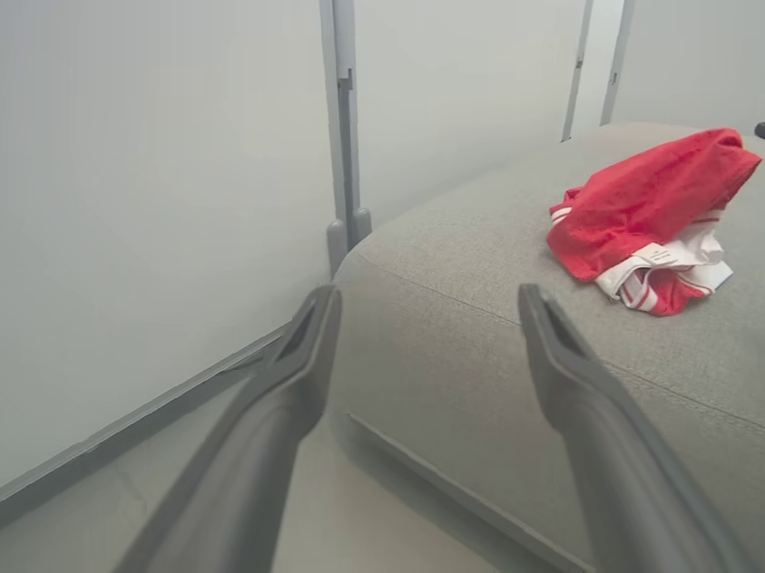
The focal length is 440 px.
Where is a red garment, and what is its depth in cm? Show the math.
Pixel: (644, 195)
Edge pixels: (631, 157), (672, 239)
Apparent size = √((672 − 631)² + (239 − 157)²) = 92 px
Real size ≈ 8.7 cm
Distance = focal length × real size / apparent size = 440 × 8.7 / 92 = 41.6 cm
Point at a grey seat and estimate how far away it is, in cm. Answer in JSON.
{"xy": [746, 372], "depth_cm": 33.6}
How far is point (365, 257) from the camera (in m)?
0.525
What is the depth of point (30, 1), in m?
0.401
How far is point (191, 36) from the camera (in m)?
0.534
